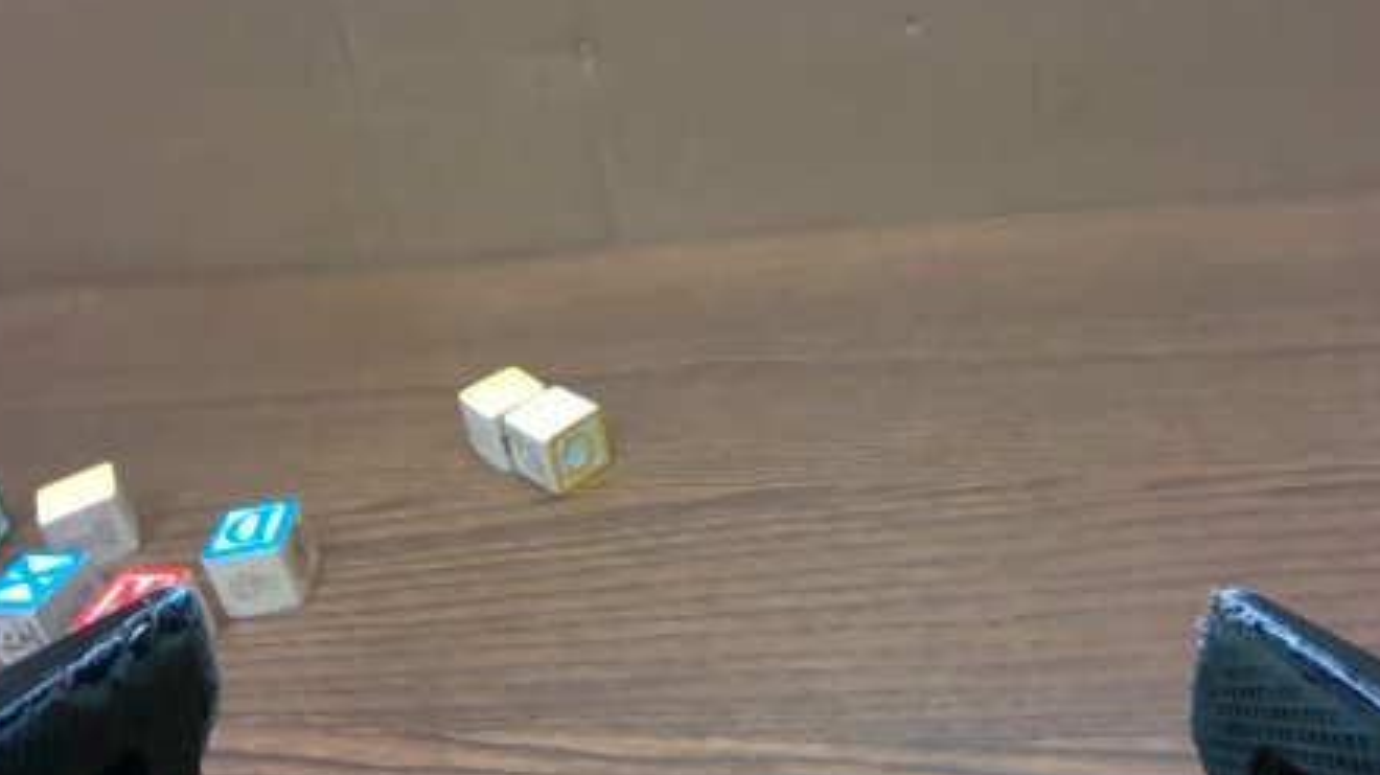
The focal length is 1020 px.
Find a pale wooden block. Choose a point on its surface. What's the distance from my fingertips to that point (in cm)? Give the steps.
Where the fingertips would meet: at (694, 645), depth ≈ 9.5 cm
Pale wooden block: at (556, 428), depth ≈ 42.4 cm
Ahead = object depth − fingertip depth = 42.4 − 9.5 = 32.9 cm
Right of the fingertips ≈ -5.8 cm
Down from the fingertips ≈ 3.0 cm
Total distance = √(ahead² + right² + down²) = √(32.9² + (-5.8)² + 3.0²) = 33.5 cm
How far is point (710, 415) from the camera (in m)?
0.469
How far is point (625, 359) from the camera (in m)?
0.527
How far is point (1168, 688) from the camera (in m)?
0.300
